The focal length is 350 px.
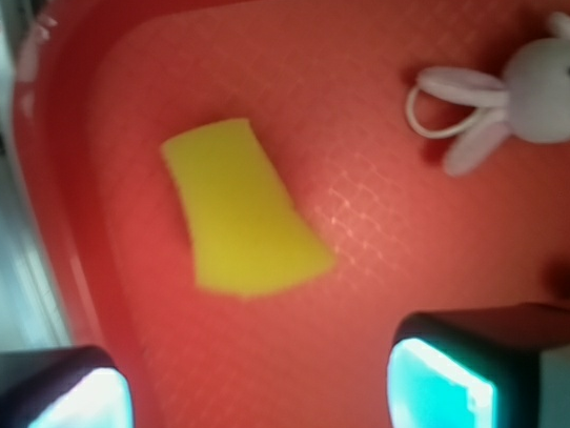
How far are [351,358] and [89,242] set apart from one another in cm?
12.1

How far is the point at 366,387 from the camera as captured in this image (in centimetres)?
16.3

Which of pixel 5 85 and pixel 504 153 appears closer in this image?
pixel 5 85

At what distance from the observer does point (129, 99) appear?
11.6 centimetres

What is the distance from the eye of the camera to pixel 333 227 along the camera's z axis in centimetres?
14.0

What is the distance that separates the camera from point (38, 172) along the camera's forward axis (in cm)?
10.4

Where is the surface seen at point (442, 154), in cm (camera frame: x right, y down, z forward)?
(6.2, -2.4, 13.9)

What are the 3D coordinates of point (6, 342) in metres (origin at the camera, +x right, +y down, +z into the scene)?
(-0.113, 0.052, 0.126)

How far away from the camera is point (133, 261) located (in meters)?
0.129

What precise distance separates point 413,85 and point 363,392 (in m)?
0.138

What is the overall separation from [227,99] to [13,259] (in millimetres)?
98

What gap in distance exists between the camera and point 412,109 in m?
0.131

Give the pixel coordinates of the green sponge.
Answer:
[242, 220]

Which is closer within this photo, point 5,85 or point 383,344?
point 5,85

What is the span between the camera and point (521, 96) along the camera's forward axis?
119 millimetres

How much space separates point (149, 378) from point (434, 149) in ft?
0.496

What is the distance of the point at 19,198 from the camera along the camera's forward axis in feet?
0.367
